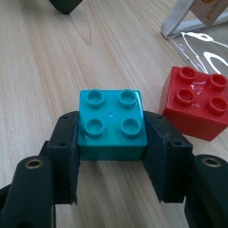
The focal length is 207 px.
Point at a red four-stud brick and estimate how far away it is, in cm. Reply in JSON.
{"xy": [198, 101], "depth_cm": 10.6}
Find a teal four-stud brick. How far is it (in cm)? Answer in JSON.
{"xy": [111, 124], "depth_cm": 8.9}
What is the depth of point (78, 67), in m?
0.142
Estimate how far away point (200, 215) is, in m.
0.063
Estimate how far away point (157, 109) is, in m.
0.124
